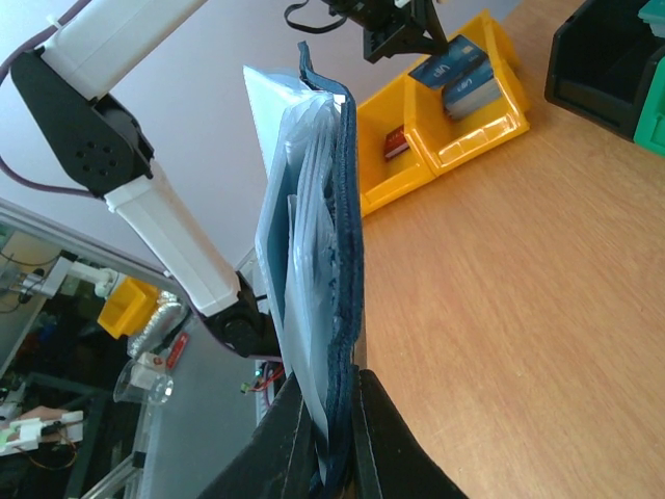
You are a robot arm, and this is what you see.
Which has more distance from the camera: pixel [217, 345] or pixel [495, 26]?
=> pixel [217, 345]
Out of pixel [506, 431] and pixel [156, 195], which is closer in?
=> pixel [506, 431]
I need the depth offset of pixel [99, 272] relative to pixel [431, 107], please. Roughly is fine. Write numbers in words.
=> nine hundred fourteen millimetres
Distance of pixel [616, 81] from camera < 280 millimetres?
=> no
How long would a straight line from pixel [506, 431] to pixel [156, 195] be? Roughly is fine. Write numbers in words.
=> four hundred four millimetres
